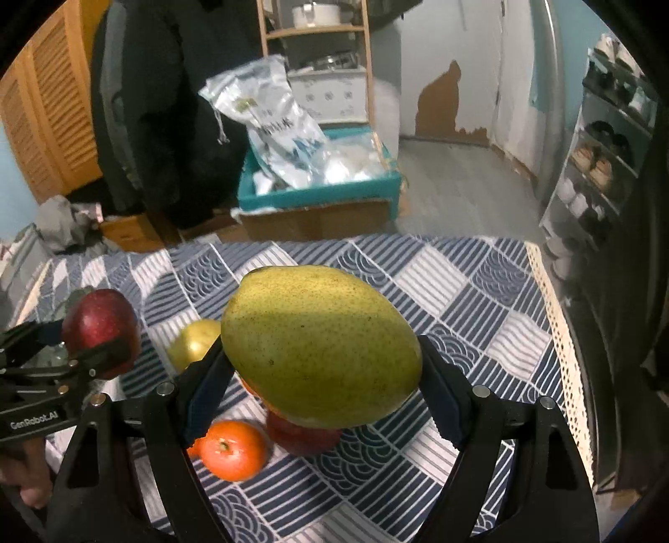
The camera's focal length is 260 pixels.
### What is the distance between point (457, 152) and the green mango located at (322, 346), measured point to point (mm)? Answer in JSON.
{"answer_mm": 1685}

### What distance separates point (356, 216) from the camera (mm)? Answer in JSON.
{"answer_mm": 564}

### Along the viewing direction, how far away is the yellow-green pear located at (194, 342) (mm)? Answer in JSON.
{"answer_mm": 228}

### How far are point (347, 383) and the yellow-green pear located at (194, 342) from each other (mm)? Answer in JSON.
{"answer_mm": 206}

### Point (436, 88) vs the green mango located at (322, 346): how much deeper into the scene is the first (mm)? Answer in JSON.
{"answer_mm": 1084}

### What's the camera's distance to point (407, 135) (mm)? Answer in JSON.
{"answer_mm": 1443}

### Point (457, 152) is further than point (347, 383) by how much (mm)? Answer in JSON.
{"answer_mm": 1252}

